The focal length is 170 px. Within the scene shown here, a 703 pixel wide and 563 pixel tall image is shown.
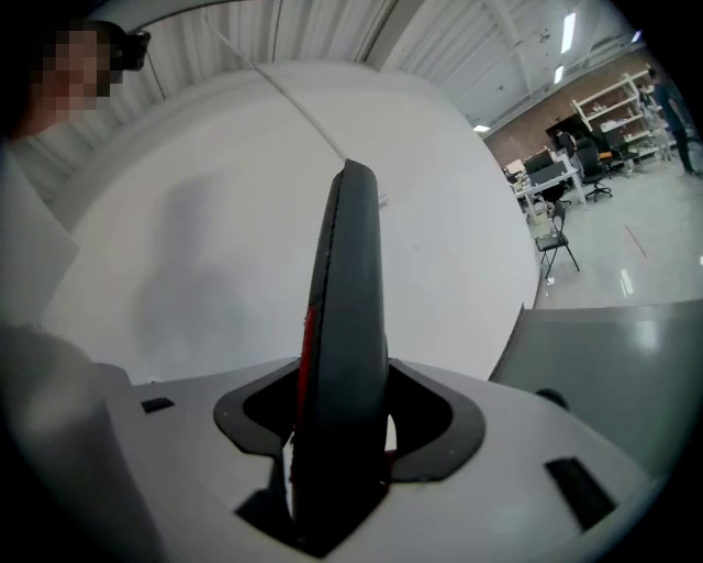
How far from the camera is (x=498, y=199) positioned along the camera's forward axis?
1.07m

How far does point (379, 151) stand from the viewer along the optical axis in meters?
0.67

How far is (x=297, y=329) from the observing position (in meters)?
0.50

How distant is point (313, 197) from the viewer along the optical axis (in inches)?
21.69

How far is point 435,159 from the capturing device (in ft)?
2.66

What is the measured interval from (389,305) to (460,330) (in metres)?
0.46

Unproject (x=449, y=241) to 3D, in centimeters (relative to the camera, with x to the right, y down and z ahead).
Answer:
(49.1, -19.8, 76.1)

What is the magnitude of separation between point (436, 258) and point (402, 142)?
26.30 inches

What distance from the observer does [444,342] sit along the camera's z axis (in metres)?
0.70

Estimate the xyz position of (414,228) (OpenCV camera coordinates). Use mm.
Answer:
(272, -230, 688)

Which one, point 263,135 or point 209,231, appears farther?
point 263,135

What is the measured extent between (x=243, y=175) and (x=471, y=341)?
130.0cm

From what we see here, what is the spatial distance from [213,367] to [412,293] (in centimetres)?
75.4

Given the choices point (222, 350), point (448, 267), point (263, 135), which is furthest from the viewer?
point (448, 267)

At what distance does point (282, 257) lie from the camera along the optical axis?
1.644 ft

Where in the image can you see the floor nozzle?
(346, 319)

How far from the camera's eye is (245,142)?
1.556 feet

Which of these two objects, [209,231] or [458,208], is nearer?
[209,231]
